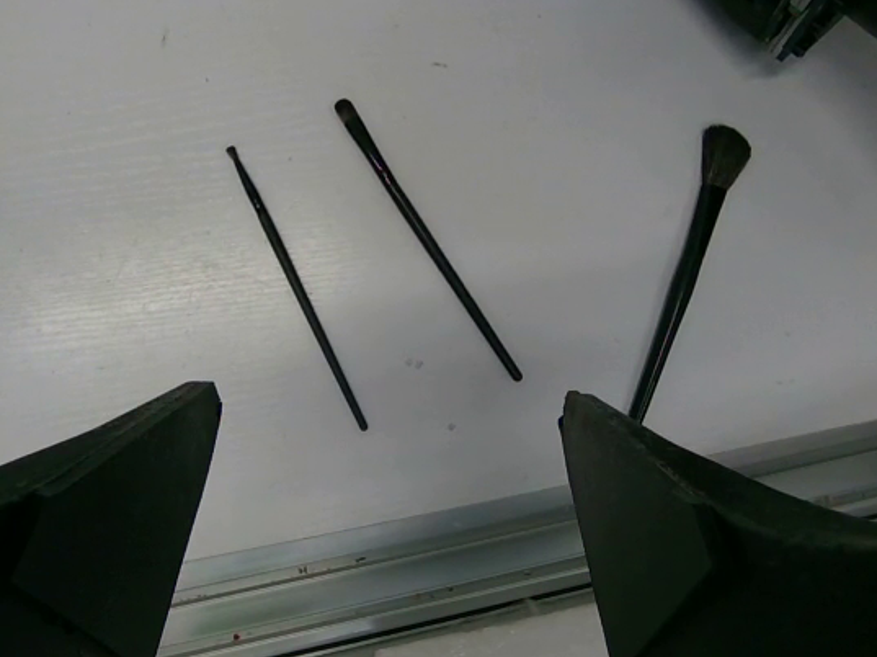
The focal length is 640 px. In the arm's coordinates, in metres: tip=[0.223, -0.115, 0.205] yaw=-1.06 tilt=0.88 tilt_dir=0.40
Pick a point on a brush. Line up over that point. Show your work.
Brush: pixel (725, 147)
Spot straight below the gripper: (355, 358)
Offset right in the picture ≈ 0.204 m
Offset up in the picture ≈ 0.116 m
Picture right, in the arm's axes = (cos(yaw), sin(yaw)) = (cos(-1.06), sin(-1.06)) = (0.489, -0.872)
Picture up, in the arm's axes = (-sin(yaw), cos(yaw)) = (0.872, 0.489)
Move = offset right × picture right + offset up × picture up = 0.204 × (0.489, -0.872) + 0.116 × (0.872, 0.489) = (0.201, -0.121) m
New position = tip + move = (0.223, -0.115) + (0.201, -0.121) = (0.424, -0.236) m
Length of the move = √(0.201² + (-0.121)²) = 0.235 m
Lined up before the move (within 0.02 m)? 0.235 ≥ 0.02, so no
